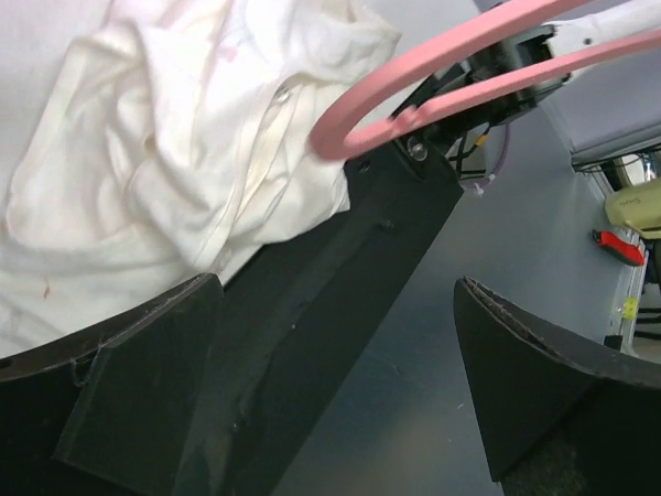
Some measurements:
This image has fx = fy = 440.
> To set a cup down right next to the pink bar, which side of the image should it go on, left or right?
Right
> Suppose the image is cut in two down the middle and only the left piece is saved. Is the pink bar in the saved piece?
No
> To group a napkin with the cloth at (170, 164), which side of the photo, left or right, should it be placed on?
Left
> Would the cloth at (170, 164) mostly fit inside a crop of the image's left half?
Yes
